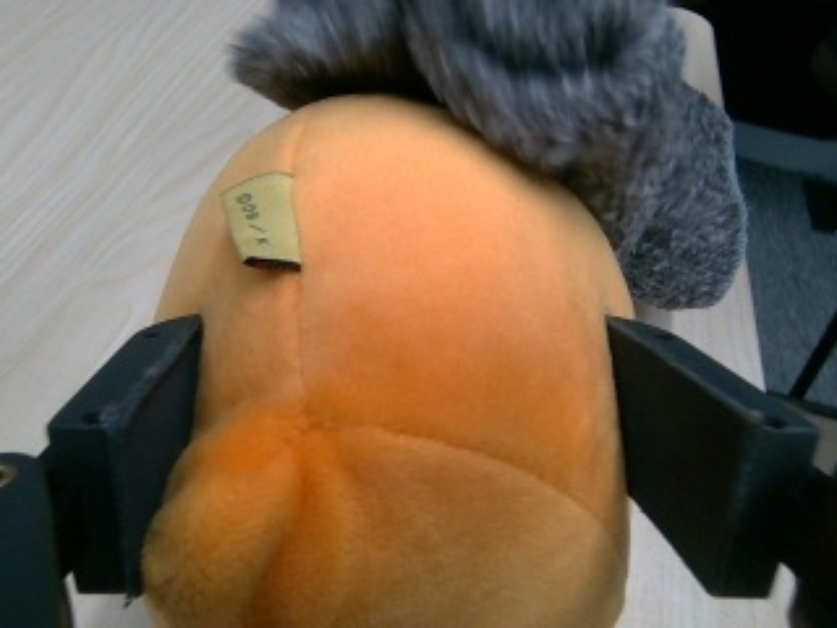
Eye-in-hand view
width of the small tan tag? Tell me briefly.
Roughly 1.0 cm.
